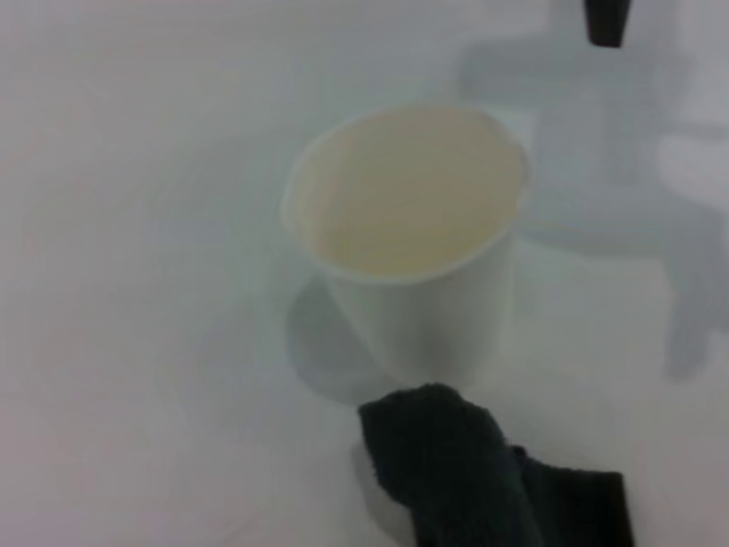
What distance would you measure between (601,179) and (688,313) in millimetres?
71

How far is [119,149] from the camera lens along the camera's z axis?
0.368 m

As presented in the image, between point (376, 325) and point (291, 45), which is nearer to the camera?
point (376, 325)

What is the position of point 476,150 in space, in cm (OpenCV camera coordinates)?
(3.7, -3.9, 21.3)

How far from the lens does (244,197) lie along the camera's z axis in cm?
32.8

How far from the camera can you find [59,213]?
347 mm

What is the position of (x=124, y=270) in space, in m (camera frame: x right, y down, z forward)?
(-0.105, -0.003, 0.314)

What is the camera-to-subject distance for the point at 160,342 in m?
0.286

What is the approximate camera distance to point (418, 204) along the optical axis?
0.789 ft

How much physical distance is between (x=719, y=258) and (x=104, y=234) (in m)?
0.264

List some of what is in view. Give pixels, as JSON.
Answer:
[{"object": "cup", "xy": [410, 245]}]

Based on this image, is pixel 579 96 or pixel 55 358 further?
pixel 579 96

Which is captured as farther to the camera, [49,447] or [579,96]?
[579,96]

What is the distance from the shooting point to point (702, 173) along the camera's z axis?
0.926 ft

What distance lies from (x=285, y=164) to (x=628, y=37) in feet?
0.584

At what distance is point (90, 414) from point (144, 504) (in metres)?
0.048

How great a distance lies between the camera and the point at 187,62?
405mm

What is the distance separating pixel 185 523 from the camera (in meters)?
0.237
